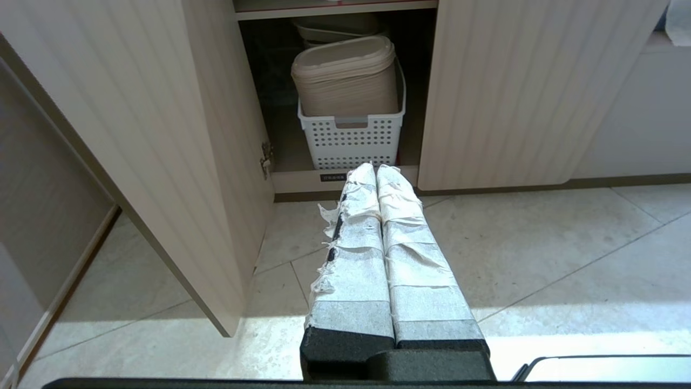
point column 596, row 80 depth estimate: 72.6 cm
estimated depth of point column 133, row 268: 91.0 cm
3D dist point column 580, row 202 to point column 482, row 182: 28.1 cm
